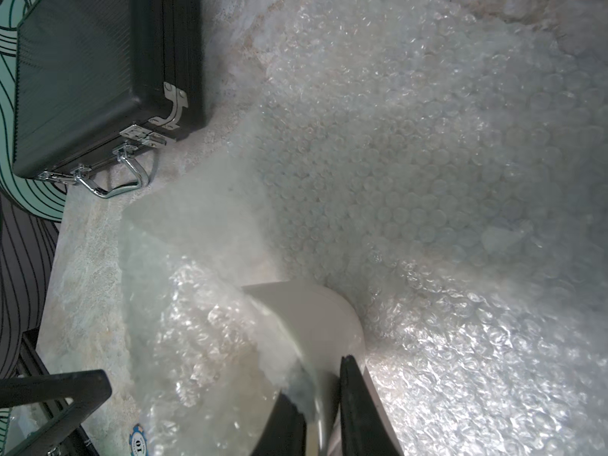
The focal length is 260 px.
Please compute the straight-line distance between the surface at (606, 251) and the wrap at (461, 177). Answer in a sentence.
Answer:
The segment joining the surface at (606, 251) and the wrap at (461, 177) has a length of 2.9 inches.
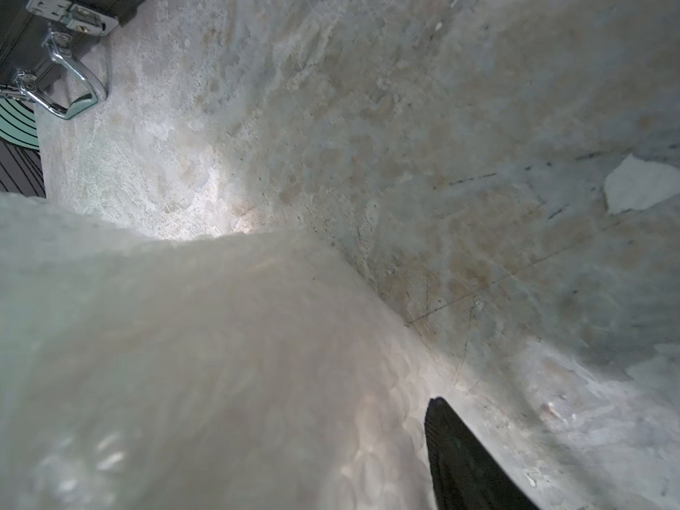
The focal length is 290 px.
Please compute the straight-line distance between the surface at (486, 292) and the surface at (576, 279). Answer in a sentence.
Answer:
The segment joining the surface at (486, 292) and the surface at (576, 279) has a length of 1.1 inches.
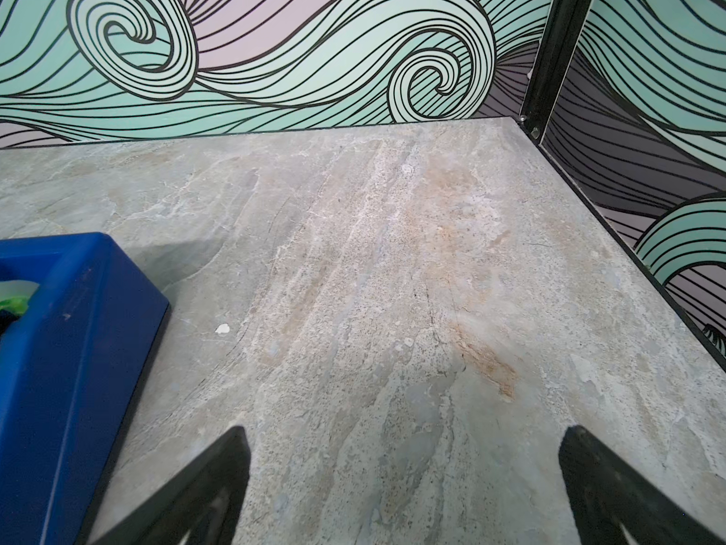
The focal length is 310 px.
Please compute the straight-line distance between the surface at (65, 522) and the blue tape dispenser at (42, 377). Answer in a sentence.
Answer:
The segment joining the surface at (65, 522) and the blue tape dispenser at (42, 377) has a length of 2.3 inches.
